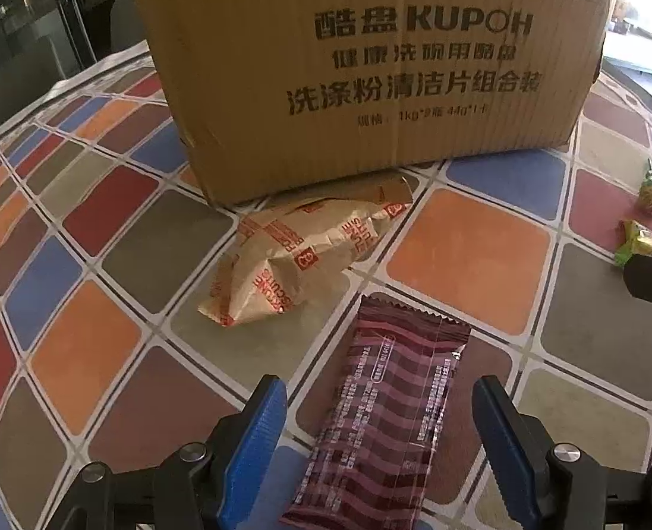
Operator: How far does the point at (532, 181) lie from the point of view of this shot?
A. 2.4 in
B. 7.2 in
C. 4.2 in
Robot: B
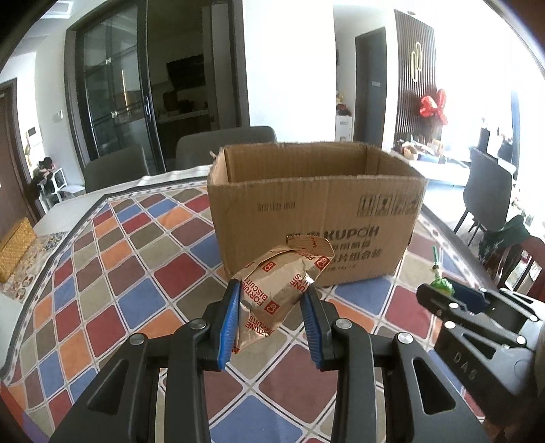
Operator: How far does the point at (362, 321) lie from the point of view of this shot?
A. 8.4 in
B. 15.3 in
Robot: A
